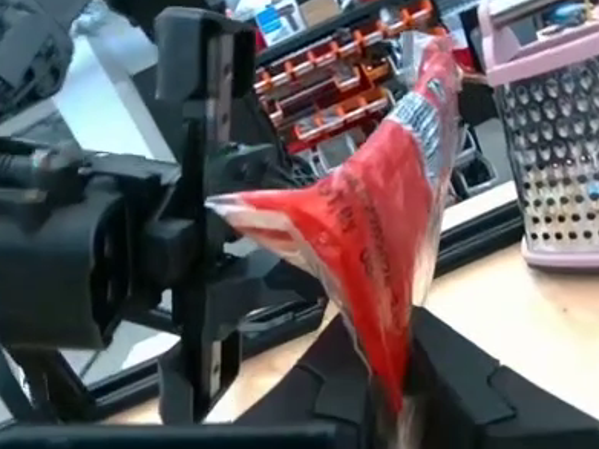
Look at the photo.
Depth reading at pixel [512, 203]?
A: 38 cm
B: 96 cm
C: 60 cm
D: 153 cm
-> C
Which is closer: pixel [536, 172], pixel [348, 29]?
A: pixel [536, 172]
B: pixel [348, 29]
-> A
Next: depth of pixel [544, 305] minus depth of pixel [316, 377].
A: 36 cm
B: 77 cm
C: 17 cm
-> A
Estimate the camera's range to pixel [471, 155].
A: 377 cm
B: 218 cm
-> B
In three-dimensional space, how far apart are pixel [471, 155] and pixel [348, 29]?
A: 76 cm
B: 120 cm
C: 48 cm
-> A
